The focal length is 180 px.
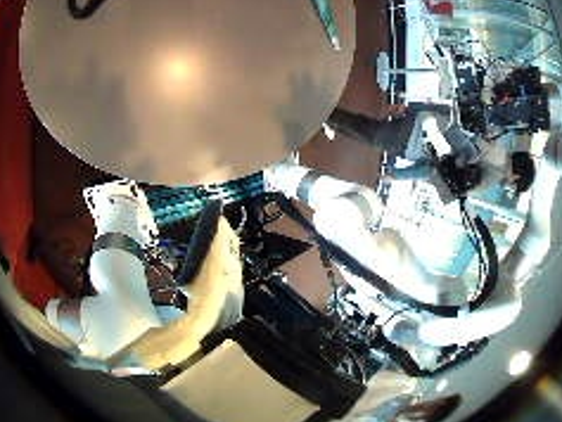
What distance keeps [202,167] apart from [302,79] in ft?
1.052

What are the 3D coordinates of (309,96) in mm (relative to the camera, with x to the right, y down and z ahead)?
(76, -294, 398)

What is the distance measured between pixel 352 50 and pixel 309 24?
8.57 inches

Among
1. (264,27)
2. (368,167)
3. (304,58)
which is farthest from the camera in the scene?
(368,167)

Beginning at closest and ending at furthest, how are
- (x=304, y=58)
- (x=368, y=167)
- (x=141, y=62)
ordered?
1. (x=141, y=62)
2. (x=304, y=58)
3. (x=368, y=167)

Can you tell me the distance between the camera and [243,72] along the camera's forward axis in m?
0.276

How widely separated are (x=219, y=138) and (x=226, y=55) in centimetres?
16.6

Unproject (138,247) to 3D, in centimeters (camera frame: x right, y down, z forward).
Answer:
(-24.1, 8.3, 27.1)

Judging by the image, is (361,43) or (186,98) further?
(361,43)

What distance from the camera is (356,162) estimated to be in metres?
2.260

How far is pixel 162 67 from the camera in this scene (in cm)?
19.6

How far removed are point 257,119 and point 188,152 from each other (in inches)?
6.34

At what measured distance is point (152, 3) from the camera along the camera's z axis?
0.113 m

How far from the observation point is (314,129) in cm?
46.3

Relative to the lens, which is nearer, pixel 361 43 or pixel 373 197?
pixel 373 197

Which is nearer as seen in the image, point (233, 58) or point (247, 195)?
point (233, 58)

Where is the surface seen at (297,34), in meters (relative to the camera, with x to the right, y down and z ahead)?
(0.040, -0.411, 0.286)

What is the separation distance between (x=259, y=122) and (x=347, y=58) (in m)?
0.394

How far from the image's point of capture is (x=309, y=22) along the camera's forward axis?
280 mm

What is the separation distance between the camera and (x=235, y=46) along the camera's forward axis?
238mm

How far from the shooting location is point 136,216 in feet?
1.052

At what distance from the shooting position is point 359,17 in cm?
113.2

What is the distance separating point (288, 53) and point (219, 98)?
204 millimetres
